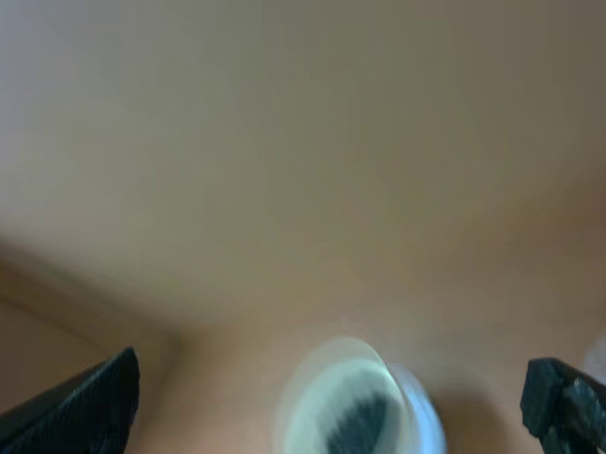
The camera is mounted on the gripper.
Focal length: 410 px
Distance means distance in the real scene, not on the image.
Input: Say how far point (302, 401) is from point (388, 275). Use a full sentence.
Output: Measured point to point, point (302, 401) and point (388, 275) are 256 mm apart.
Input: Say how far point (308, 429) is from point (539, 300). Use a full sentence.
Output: Measured point to point, point (308, 429) and point (539, 300) are 319 mm apart.
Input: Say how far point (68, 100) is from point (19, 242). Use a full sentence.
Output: Measured point to point, point (68, 100) and point (19, 242) are 483 mm apart.
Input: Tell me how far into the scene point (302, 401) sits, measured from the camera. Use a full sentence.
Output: The depth of point (302, 401) is 511 mm.
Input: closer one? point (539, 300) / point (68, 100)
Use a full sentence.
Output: Between point (68, 100) and point (539, 300), the nearer to the camera turns out to be point (539, 300).
